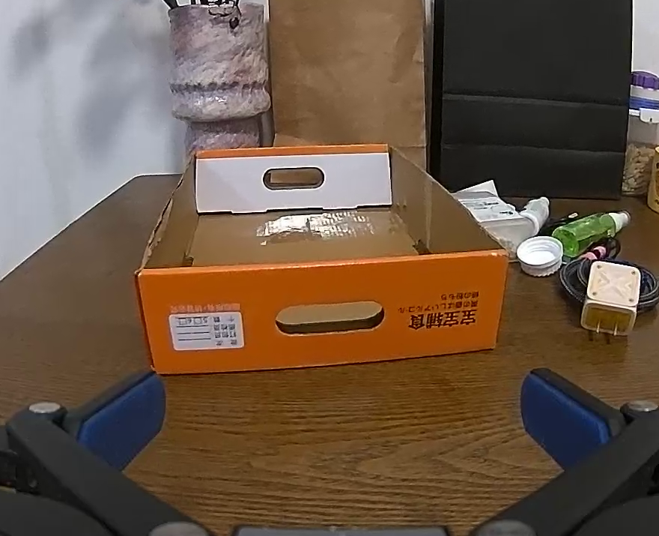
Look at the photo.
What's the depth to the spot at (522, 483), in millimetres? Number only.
254

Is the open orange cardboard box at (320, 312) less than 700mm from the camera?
yep

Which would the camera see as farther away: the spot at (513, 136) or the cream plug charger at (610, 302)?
spot at (513, 136)

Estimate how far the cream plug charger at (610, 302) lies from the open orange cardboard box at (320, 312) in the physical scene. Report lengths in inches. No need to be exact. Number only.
8

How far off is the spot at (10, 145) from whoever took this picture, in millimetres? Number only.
851

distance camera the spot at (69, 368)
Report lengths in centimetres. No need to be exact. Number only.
35

